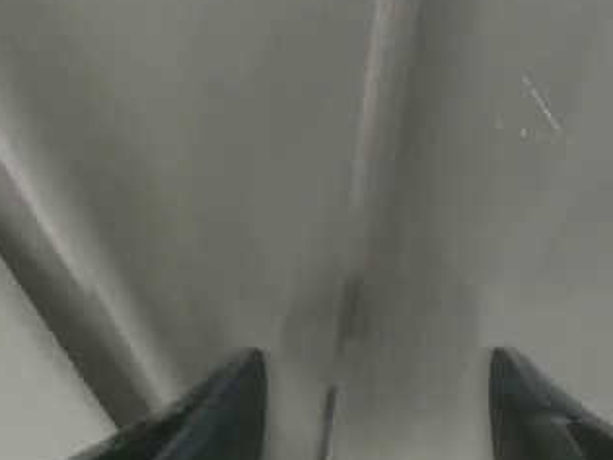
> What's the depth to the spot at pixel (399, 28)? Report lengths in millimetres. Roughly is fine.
138 millimeters
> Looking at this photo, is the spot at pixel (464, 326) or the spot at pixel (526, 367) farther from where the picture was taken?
The spot at pixel (464, 326)
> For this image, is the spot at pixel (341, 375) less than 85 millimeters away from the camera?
No
